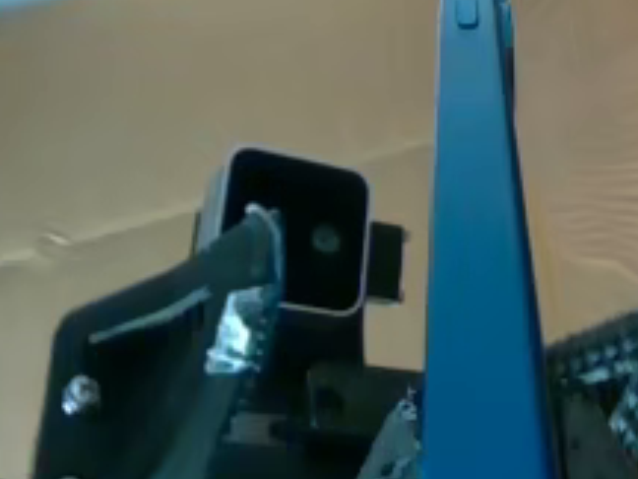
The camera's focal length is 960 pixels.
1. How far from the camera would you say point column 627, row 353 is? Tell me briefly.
The depth of point column 627, row 353 is 19.3 cm.
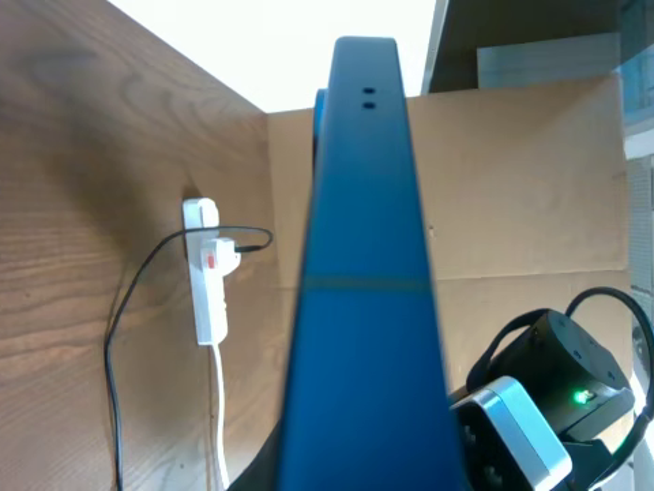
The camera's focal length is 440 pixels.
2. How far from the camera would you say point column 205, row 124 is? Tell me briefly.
The depth of point column 205, row 124 is 70.6 cm.
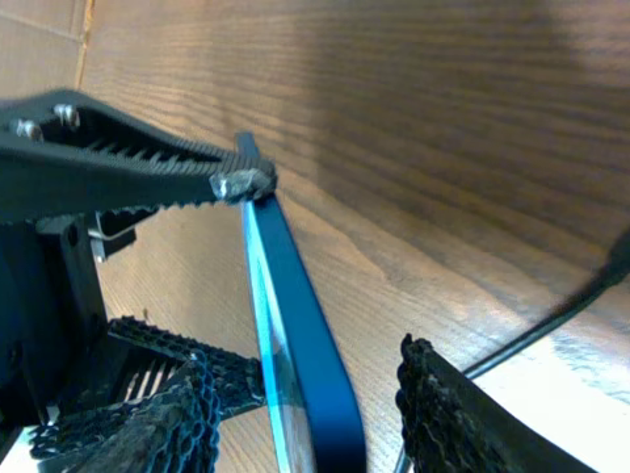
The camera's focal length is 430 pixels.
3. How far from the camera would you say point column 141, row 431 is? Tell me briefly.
The depth of point column 141, row 431 is 6.5 cm.
